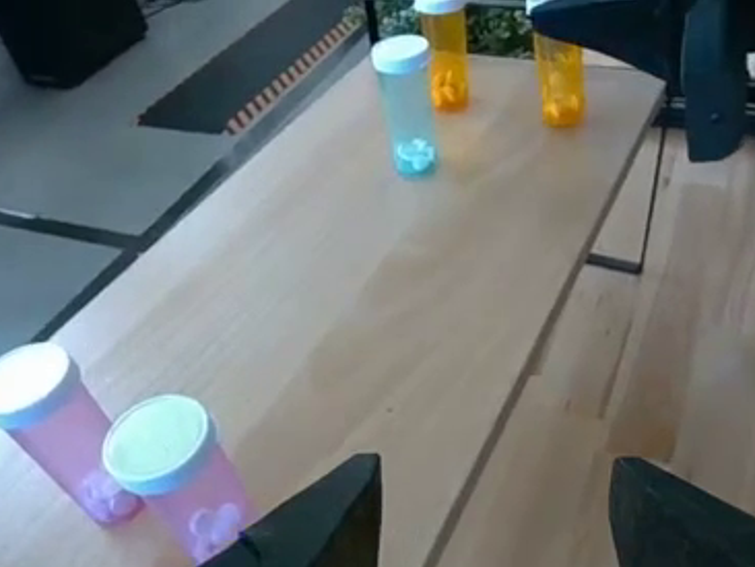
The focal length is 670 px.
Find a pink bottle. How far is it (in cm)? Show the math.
Position in the image: (34, 398)
Edge pixels: (38, 463), (97, 404)
Size in pixels = √((97 - 38)² + (463 - 404)²) = 83 px
Physical size ≈ 2.3 cm
Distance from the camera = focal length × physical size / size in pixels = 670 × 2.3 / 83 = 18.6 cm
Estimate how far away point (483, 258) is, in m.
0.293
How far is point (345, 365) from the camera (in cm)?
25.7
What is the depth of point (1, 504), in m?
0.232
